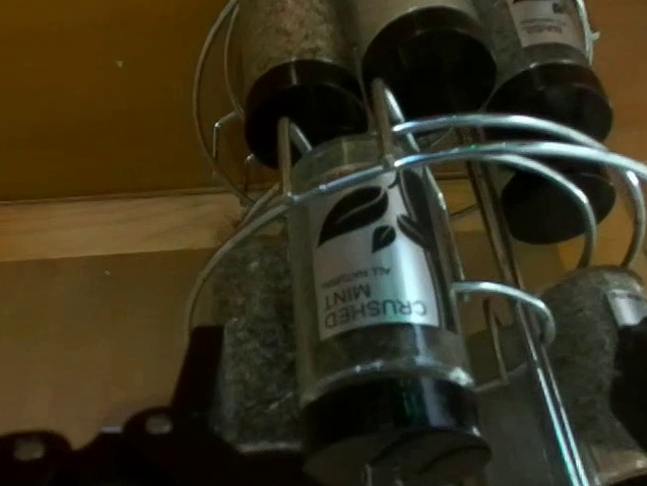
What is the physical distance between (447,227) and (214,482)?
0.135 metres

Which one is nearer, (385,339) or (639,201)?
(385,339)

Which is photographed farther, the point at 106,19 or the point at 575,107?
the point at 106,19

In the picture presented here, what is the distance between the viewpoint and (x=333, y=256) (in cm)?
18.5

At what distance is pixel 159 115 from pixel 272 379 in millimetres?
205

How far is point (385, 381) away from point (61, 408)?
0.234 meters

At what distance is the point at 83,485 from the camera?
0.107m

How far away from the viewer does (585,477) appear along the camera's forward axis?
0.236 metres

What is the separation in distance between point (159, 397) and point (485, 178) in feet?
0.609

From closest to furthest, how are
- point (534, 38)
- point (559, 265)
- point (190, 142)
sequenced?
1. point (534, 38)
2. point (559, 265)
3. point (190, 142)

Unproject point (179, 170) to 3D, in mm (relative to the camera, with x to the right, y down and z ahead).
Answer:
(-81, -41, 402)

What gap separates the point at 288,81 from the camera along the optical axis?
0.238 m

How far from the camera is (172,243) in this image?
1.317ft

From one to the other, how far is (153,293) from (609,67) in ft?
0.859

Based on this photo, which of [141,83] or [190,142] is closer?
[141,83]

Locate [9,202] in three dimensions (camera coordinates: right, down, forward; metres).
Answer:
(-0.182, -0.023, 0.411)

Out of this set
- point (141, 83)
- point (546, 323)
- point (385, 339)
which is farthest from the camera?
point (141, 83)

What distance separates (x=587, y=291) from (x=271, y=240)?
0.381 ft

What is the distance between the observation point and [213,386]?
128 mm

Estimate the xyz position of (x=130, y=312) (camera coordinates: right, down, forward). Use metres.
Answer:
(-0.102, 0.037, 0.377)

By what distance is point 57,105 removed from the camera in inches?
14.24

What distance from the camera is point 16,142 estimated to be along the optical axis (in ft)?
1.240

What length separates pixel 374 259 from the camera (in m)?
0.181
